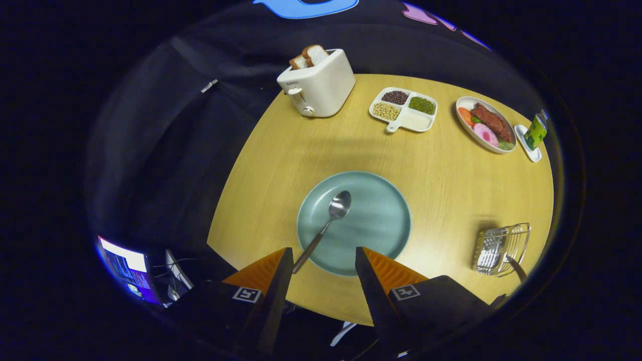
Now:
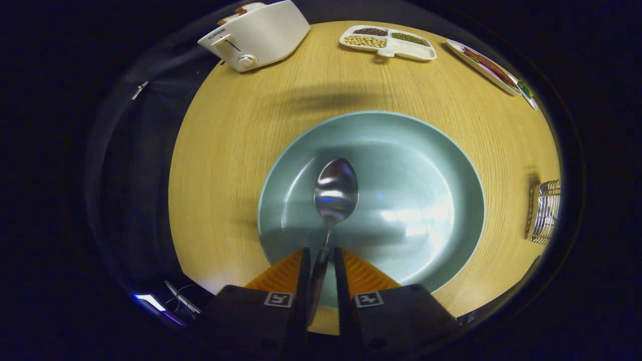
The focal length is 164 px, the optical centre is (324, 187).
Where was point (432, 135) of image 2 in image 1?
[392, 186]
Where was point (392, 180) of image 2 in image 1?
[366, 206]
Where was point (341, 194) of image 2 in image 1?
[341, 206]
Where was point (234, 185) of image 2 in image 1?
[283, 191]
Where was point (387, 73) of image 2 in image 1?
[388, 142]
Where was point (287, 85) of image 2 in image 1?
[329, 140]
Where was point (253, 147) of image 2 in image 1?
[301, 173]
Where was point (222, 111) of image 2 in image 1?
[284, 142]
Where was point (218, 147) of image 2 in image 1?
[278, 166]
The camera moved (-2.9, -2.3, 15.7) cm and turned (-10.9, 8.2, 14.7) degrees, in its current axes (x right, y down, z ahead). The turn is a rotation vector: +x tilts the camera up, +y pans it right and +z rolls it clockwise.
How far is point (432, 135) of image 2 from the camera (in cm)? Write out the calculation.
Match in image 1: (392, 186)
Lens distortion: too large to triangulate
Depth ~ 11.6 cm
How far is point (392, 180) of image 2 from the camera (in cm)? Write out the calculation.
Match in image 1: (366, 206)
Lens distortion: small
Corrected for the turn = (366, 206) rotated by (10.9, -8.2, -14.7) degrees = (341, 167)
Disparity in x = 341 - 392 = -51 px
Pixels from centre = 341 - 324 = 17 px
Depth = (focal length * move right - pixels from centre * move ahead) / disparity = (164 * (-2.9) - 17 * 15.7) / (-51) = (-475.6 - 266.9) / (-51) = -742.5 / (-51) = 14.6 cm
